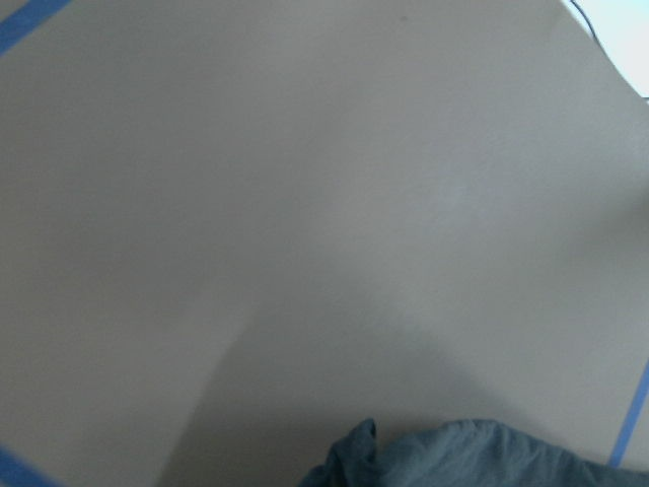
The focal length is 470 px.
Question: Quick sanity check: the spot at [14, 312] more than 20 inches out from the camera?
Answer: no

Question: distance camera the spot at [502, 209]
Answer: The spot at [502, 209] appears at a camera distance of 11.1 inches.

Question: If I drew a straight line from the spot at [110, 190] to the spot at [146, 155], how long would it be?
Answer: The distance separating the spot at [110, 190] and the spot at [146, 155] is roughly 0.9 inches.

Question: How far away from the viewer does the spot at [617, 103] sit?
Answer: The spot at [617, 103] has a depth from the camera of 13.2 inches.

Question: What depth does the camera see the spot at [146, 155] at?
Answer: The distance from the camera to the spot at [146, 155] is 8.2 inches.

Question: How far is it from the spot at [502, 209] over to the spot at [14, 312]?
Answer: The 3D distance between the spot at [502, 209] and the spot at [14, 312] comes to 9.9 inches.

Question: Taking 20 inches as the threshold, is the spot at [44, 354] beyond it from the camera?
Answer: no

Question: Can you tell how far the spot at [110, 190] is from the camera?
Answer: The distance between the camera and the spot at [110, 190] comes out to 7.9 inches.

